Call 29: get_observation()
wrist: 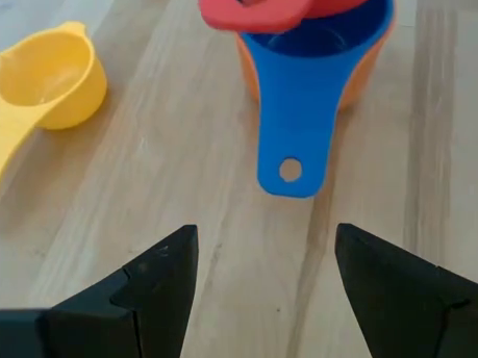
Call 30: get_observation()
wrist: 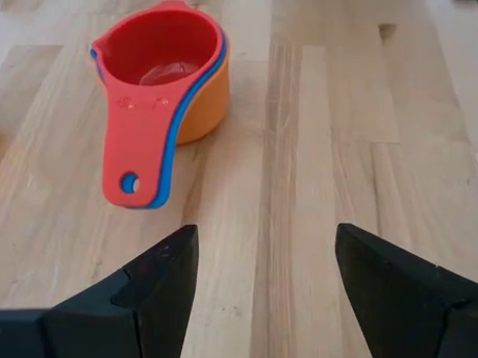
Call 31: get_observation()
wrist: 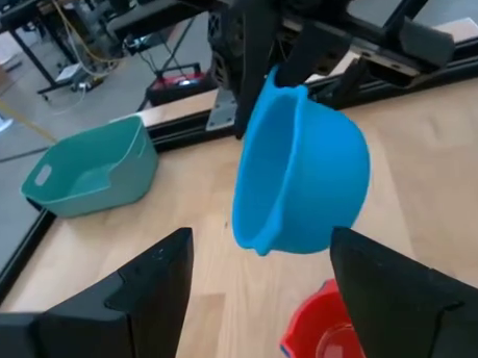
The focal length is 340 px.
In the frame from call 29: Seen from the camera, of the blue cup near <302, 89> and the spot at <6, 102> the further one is the spot at <6, 102>.
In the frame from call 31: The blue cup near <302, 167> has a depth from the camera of 10.8 cm.
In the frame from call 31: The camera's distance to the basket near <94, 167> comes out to 63.4 cm.
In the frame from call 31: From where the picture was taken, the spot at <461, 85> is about 45.2 cm away.
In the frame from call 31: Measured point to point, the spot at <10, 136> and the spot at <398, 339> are 440.0 cm apart.
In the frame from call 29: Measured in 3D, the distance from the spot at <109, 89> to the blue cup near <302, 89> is 14.9 cm.
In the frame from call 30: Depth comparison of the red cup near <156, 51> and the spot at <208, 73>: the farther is the red cup near <156, 51>.
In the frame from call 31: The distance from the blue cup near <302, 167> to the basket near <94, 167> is 60.2 cm.
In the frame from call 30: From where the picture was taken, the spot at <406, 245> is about 19.3 cm away.
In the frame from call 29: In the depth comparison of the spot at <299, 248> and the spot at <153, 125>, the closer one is the spot at <299, 248>.
